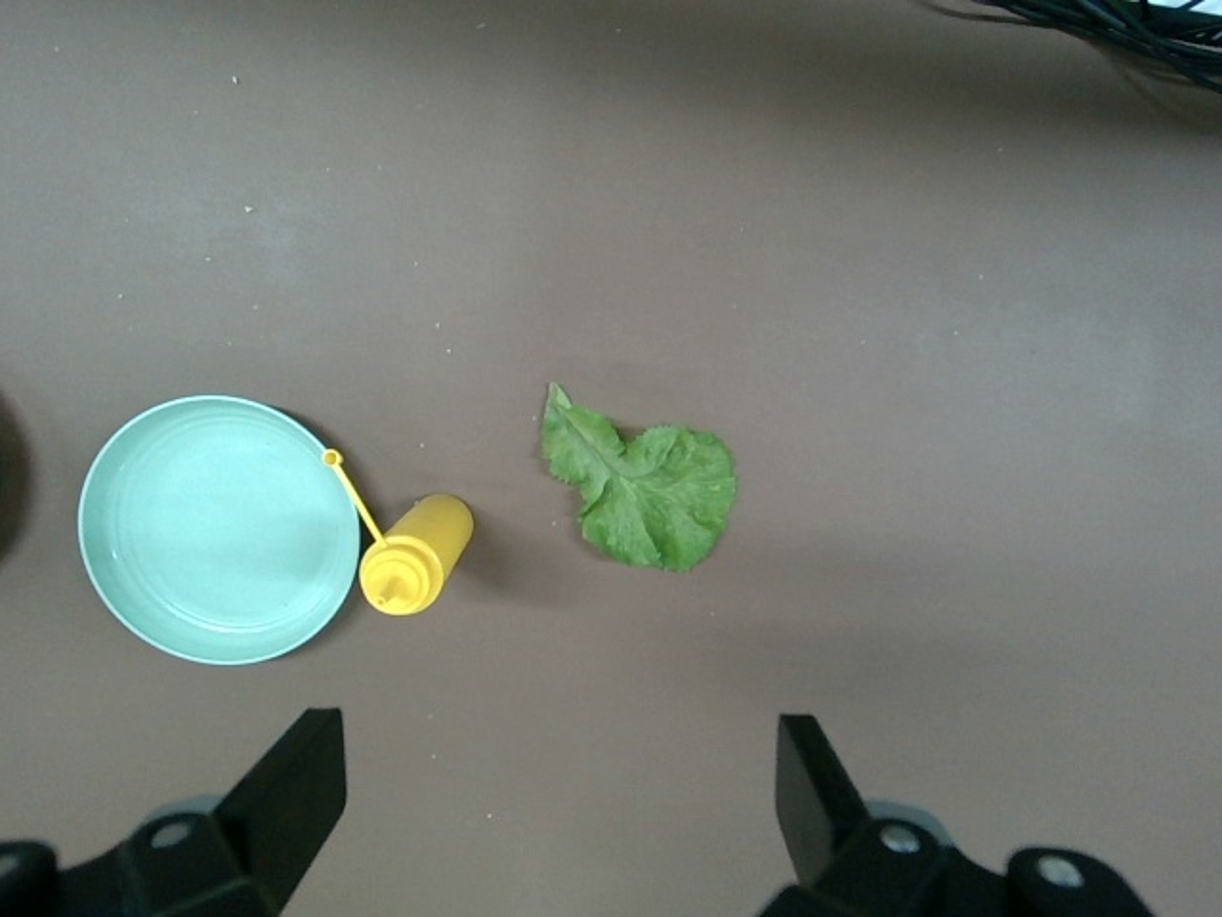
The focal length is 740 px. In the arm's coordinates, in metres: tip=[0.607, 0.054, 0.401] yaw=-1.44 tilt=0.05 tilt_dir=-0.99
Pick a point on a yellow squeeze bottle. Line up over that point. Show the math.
Yellow squeeze bottle: pixel (409, 562)
Where the gripper would land: (573, 490)
Offset right in the picture: about -0.090 m
Offset up in the picture: about -0.017 m
Picture right, in the arm's axes = (cos(yaw), sin(yaw)) = (cos(-1.44), sin(-1.44)) = (0.130, -0.991)
Picture up, in the arm's axes = (-sin(yaw), cos(yaw)) = (0.991, 0.130)
Move = offset right * picture right + offset up * picture up = -0.090 * (0.130, -0.991) + (-0.017) * (0.991, 0.130) = (-0.029, 0.087) m
Target = tip + move = (0.607, 0.054) + (-0.029, 0.087) = (0.578, 0.141) m
Distance to move = sqrt((-0.029)^2 + 0.087^2) = 0.092 m
Lined up before moving (within 0.02 m)? 0.092 >= 0.02, so no
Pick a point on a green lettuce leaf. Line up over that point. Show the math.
Green lettuce leaf: pixel (659, 491)
Where the gripper would land: (573, 490)
Offset right in the picture: about 0.065 m
Offset up in the picture: about -0.002 m
Picture right, in the arm's axes = (cos(yaw), sin(yaw)) = (cos(-1.44), sin(-1.44)) = (0.130, -0.991)
Picture up, in the arm's axes = (-sin(yaw), cos(yaw)) = (0.991, 0.130)
Move = offset right * picture right + offset up * picture up = 0.065 * (0.130, -0.991) + (-0.002) * (0.991, 0.130) = (0.006, -0.065) m
Target = tip + move = (0.607, 0.054) + (0.006, -0.065) = (0.613, -0.011) m
Distance to move = sqrt(0.006^2 + (-0.065)^2) = 0.065 m
Lined up before moving (within 0.02 m)? 0.065 >= 0.02, so no
